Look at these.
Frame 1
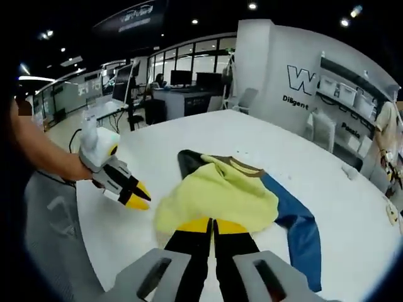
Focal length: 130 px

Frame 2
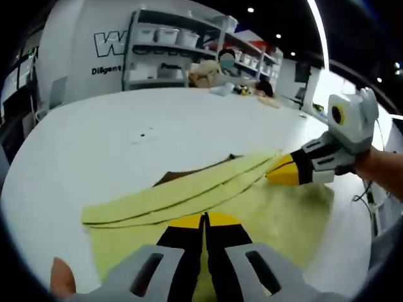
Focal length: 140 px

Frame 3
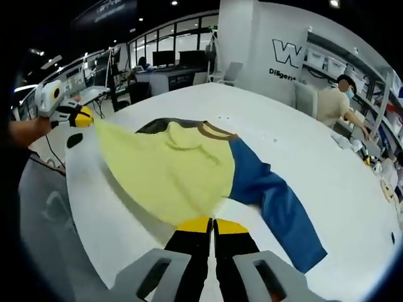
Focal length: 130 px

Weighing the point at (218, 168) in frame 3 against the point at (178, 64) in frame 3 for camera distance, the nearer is the point at (218, 168) in frame 3.
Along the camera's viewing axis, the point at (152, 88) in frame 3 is 84 inches out.
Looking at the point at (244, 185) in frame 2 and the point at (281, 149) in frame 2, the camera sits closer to the point at (244, 185) in frame 2.
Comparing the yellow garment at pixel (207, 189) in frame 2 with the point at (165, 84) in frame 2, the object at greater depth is the point at (165, 84) in frame 2.
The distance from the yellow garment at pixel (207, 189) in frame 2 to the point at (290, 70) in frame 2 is 236 inches.
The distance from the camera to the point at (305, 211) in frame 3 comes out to 9 inches.
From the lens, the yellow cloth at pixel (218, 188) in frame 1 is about 13 inches away.
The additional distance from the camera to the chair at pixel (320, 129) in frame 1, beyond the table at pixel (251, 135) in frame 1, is 6 inches.
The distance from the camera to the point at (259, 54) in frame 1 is 69 inches.
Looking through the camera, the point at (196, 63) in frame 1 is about 140 inches away.
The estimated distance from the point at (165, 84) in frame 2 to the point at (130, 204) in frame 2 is 101 inches.
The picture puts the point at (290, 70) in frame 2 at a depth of 150 inches.
